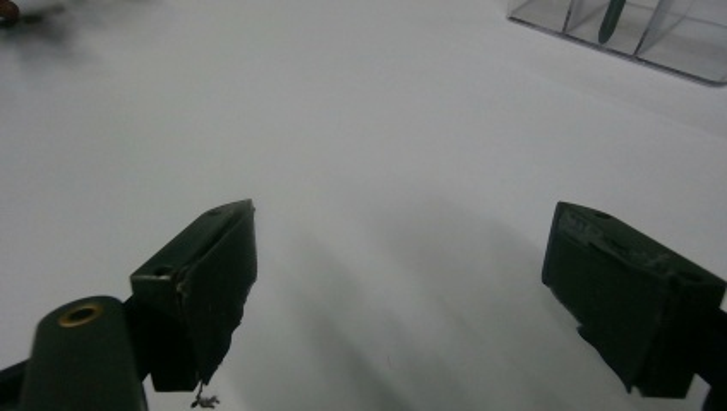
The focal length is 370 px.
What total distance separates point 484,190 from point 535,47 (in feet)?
0.396

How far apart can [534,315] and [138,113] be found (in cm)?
24.7

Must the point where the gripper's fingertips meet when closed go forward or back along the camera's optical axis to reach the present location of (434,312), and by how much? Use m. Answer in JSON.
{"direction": "forward", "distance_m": 0.020}

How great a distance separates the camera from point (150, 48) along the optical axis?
287 millimetres

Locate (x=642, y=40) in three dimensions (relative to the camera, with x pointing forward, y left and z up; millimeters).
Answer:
(192, -145, 86)

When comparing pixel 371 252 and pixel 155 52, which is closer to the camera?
pixel 371 252

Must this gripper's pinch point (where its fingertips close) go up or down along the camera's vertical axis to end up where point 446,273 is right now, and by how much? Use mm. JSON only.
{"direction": "down", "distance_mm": 19}

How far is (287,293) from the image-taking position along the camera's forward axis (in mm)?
144

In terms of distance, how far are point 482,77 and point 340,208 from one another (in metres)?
0.116

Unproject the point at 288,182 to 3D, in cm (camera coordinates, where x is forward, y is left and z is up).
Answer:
(18.1, 3.6, 1.1)

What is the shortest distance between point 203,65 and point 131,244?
148 millimetres

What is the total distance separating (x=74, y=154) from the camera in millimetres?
216

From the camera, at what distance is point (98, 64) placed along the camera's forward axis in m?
0.283

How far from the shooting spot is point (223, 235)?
0.251ft

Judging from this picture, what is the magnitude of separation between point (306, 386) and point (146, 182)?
0.455 feet

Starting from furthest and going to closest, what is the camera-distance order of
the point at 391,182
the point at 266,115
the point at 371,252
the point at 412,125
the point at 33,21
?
the point at 33,21, the point at 266,115, the point at 412,125, the point at 391,182, the point at 371,252

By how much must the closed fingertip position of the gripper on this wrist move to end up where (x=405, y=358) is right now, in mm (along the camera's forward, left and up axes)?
(11, -5, -45)

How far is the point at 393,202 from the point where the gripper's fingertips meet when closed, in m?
0.053

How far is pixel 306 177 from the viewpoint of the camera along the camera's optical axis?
182 mm

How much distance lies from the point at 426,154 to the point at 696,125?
0.123 metres

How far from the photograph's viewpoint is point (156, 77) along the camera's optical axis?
0.850 feet

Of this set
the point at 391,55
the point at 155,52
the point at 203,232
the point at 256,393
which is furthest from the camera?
the point at 155,52

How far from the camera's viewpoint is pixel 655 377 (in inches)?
2.55

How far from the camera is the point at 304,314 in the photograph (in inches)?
5.44

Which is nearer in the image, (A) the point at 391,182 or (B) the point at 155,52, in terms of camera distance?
(A) the point at 391,182

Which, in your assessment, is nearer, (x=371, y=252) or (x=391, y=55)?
(x=371, y=252)

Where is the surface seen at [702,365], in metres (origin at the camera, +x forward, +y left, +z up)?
(0.063, -0.057, -0.027)
